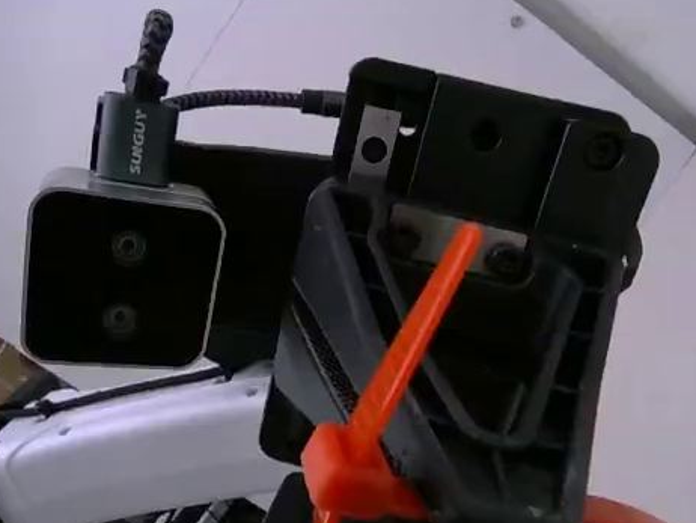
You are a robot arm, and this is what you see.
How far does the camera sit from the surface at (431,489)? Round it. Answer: About 0.07 meters.
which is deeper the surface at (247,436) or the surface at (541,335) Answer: the surface at (247,436)
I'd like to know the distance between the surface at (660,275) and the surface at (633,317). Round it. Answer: Just about 0.06 meters.
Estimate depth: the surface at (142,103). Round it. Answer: It's 0.13 meters away.
